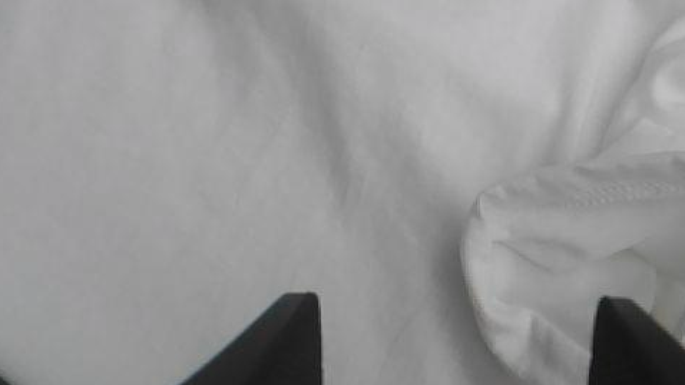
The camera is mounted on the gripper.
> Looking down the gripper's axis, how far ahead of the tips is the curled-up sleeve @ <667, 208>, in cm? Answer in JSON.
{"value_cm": 9.9}
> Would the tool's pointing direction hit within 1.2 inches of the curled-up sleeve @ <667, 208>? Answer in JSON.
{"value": false}
